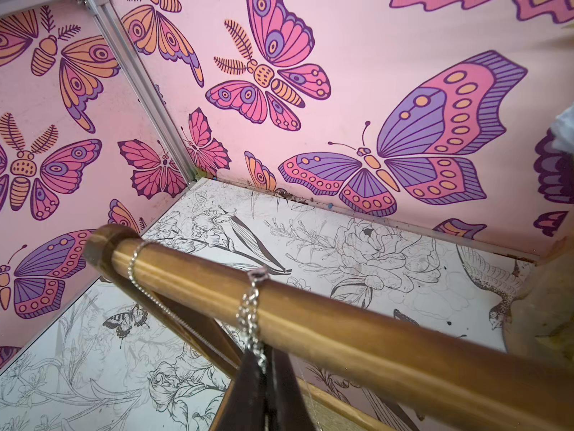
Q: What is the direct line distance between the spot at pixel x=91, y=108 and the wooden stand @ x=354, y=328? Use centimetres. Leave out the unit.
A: 58.6
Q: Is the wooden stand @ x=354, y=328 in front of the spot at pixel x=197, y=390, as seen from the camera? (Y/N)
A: Y
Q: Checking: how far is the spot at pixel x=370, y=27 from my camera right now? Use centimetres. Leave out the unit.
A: 26.7
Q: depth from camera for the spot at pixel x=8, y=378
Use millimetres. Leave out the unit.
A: 336
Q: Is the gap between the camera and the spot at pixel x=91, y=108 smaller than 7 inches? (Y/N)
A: N
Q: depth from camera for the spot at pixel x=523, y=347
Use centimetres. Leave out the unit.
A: 24.2
